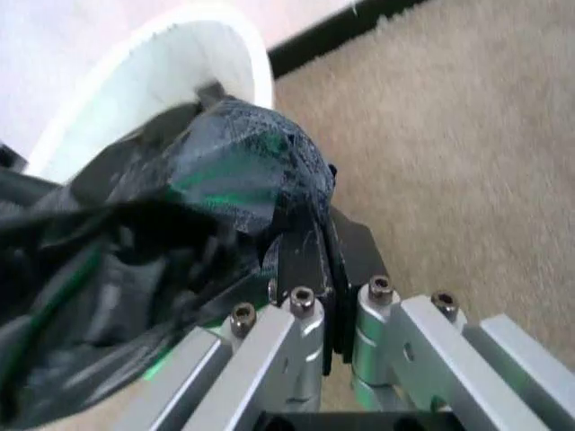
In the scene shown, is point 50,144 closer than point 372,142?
Yes

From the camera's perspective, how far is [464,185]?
0.393m

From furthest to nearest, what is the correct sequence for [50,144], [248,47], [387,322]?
[50,144] > [248,47] > [387,322]

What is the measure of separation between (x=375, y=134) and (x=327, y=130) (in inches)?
3.33

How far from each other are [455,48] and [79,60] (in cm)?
65.4

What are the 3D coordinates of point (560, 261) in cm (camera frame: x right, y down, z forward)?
(30.9, 3.7, 32.2)

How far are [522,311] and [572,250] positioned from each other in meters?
0.076

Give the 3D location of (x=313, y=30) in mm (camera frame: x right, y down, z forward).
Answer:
(54, -268, 553)

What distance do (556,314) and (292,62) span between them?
1.654ft

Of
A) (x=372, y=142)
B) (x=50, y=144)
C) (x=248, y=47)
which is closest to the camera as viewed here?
(x=248, y=47)

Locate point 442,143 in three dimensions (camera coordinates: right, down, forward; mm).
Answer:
(234, -83, 427)

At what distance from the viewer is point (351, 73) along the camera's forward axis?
1.778 feet

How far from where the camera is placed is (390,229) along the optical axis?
41.0 cm

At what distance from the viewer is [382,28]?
55.1 centimetres

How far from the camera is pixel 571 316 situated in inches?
11.85

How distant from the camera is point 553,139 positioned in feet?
1.215

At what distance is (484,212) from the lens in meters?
0.372

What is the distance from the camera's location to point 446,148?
16.62 inches

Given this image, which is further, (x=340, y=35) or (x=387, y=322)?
(x=340, y=35)

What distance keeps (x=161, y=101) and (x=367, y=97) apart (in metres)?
0.348

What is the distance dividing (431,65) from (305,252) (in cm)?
48.8

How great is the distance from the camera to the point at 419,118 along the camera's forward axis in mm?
456

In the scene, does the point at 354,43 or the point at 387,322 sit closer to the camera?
the point at 387,322
